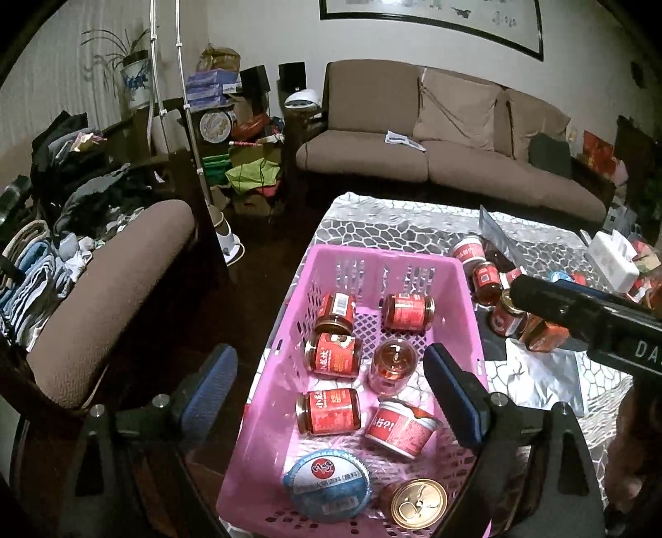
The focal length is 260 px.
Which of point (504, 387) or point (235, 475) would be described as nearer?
point (235, 475)

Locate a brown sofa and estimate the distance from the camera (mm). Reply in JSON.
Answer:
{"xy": [435, 162], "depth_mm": 1019}

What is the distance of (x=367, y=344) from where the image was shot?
33.4 cm

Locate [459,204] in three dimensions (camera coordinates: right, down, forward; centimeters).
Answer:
(61.5, -34.7, 107.3)

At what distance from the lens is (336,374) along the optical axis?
277 mm

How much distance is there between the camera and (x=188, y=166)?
68.9cm

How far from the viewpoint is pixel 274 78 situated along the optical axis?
1419mm

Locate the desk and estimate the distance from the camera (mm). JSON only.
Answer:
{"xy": [414, 224], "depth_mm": 559}

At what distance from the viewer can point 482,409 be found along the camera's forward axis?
2.64 inches

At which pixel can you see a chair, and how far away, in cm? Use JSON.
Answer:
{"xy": [120, 298], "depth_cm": 46.1}

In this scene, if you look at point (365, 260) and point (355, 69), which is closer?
point (365, 260)

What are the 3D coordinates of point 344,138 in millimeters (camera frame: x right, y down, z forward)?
(78, -741, 1228)

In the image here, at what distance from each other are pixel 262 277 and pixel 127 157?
0.891m

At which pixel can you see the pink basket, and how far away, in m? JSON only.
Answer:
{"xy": [290, 352], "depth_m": 0.236}

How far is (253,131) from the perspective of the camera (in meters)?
1.266

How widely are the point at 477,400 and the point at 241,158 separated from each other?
1.485 meters

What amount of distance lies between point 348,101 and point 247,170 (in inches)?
31.07

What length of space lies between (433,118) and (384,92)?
0.347 m

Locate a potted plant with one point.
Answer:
(135,75)

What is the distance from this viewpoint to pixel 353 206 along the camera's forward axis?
622 mm

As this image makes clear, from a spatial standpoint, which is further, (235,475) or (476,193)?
(476,193)

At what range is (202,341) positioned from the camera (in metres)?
0.829
